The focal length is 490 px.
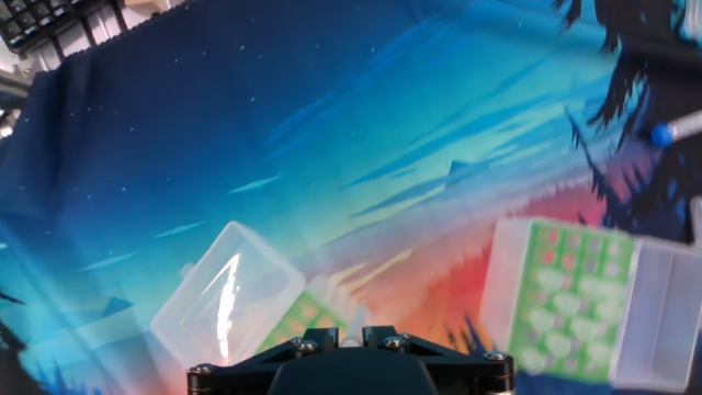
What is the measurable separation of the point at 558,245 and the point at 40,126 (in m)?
0.536

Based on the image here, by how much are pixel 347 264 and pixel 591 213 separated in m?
0.279

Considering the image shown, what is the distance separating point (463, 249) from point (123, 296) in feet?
1.285

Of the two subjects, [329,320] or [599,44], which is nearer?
[329,320]

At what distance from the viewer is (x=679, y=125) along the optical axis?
539 mm

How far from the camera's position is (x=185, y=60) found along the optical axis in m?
0.567

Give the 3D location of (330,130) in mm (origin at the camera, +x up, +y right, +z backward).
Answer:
(85, -28, -563)

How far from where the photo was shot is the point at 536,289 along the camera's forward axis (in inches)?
16.62

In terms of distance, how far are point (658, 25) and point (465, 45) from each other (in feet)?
0.704

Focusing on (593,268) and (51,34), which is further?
(51,34)

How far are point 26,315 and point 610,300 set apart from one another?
2.006 ft

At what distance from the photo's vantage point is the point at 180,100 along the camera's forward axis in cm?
56.7

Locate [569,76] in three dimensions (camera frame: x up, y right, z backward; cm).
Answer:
(14.3, 23.8, -55.4)

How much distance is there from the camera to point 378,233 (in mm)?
563

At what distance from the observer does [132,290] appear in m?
0.570

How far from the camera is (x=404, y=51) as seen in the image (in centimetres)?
55.9

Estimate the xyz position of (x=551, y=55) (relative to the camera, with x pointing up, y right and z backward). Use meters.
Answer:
(0.166, 0.217, -0.553)

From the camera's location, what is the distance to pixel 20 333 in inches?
22.42

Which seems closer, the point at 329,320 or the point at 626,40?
the point at 329,320

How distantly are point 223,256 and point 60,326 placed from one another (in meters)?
0.236

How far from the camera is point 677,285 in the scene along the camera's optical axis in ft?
1.578
